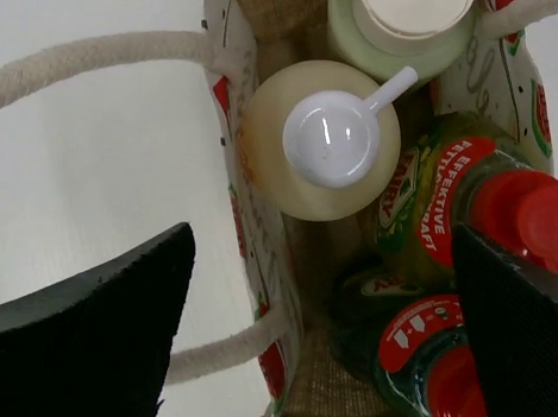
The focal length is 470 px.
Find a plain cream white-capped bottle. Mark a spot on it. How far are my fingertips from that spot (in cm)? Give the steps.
Where the fingertips would meet: at (320, 230), depth ≈ 14.9 cm
Plain cream white-capped bottle: at (320, 130), depth ≈ 14.0 cm
Forward = object depth - fingertip depth = 14.0 - 14.9 = -0.9 cm
Right of the fingertips ≈ 0.0 cm
Down from the fingertips ≈ -3.1 cm
Straight-line distance = √(forward² + right² + down²) = √((-0.9)² + 0.0² + (-3.1)²) = 3.2 cm
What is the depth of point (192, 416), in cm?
32.8
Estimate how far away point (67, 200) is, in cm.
33.0
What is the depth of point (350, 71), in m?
0.214
